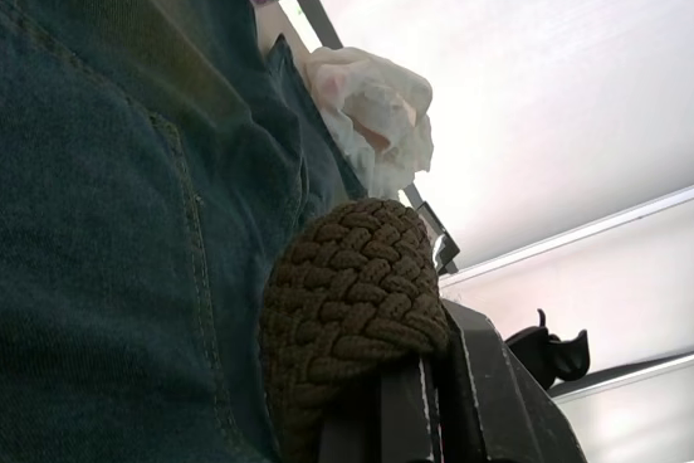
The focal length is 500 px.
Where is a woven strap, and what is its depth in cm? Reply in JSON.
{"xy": [352, 301], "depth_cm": 7.5}
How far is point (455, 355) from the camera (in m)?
0.073
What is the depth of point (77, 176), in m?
0.163
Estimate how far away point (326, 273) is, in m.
0.079
